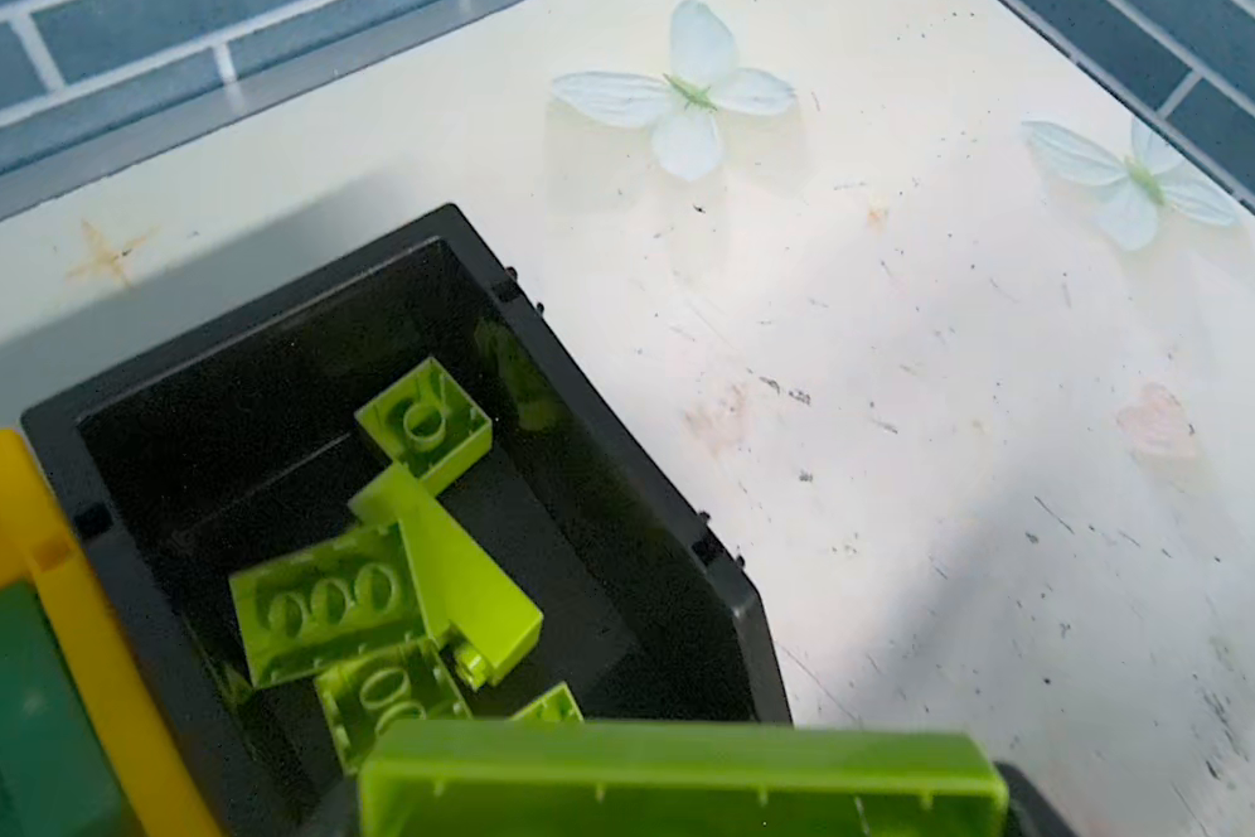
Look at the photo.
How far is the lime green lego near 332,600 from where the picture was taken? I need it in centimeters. 24.2 cm
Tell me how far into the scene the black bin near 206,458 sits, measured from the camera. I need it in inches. 9.8 in
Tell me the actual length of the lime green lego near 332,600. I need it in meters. 0.053 m
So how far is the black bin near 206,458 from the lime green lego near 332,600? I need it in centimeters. 5.5 cm
